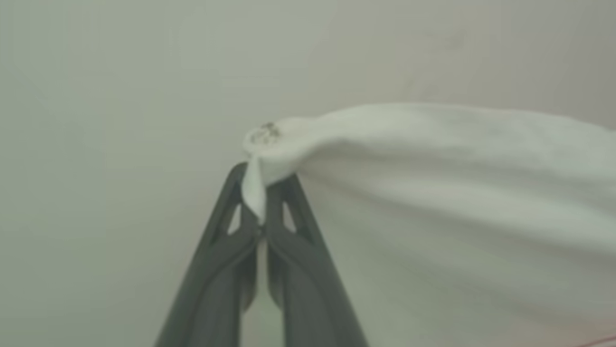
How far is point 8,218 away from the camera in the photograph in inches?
11.58

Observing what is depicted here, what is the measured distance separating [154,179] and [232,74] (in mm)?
86

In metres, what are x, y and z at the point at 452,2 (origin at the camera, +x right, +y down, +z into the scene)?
(0.094, -0.113, 0.291)

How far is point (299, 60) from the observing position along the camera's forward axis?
0.906ft

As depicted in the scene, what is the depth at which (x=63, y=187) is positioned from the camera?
0.934 ft

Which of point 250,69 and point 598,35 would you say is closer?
point 250,69

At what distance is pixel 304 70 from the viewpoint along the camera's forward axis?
27.6 cm

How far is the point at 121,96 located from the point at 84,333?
0.196 metres

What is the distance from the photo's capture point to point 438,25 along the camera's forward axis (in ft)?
0.960

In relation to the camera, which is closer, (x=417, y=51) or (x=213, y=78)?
(x=213, y=78)

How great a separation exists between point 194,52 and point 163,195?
95 millimetres

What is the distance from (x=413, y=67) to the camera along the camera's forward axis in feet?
0.964

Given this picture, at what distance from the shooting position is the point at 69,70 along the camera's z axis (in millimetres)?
254

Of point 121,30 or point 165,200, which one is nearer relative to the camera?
point 121,30

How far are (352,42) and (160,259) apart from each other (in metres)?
0.196

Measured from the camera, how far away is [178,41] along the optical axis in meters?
0.258

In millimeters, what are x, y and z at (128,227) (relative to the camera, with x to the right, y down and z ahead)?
(-122, 36, 296)

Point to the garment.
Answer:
(514,240)
